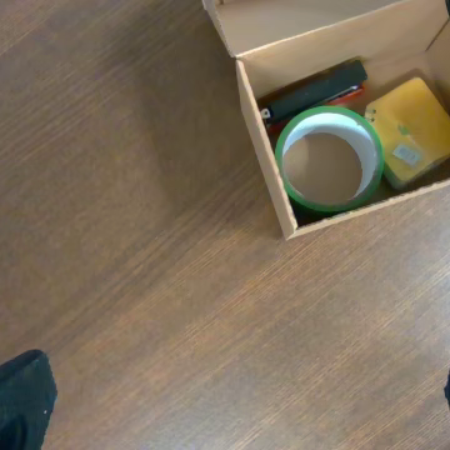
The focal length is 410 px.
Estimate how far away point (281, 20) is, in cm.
29.8
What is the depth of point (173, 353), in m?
0.382
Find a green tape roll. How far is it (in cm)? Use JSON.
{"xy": [334, 120], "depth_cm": 35.2}
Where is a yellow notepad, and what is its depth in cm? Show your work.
Location: (423, 138)
Endpoints: (386, 94), (431, 166)
Span in the image = sqrt((431 - 386)**2 + (166 - 94)**2) = 85 px
True span ~ 7.8 cm
Depth = focal length * true span / span in the image = 410 * 7.8 / 85 = 37.6 cm
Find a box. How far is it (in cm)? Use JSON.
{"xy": [289, 38], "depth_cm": 29.4}
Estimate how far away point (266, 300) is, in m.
0.383
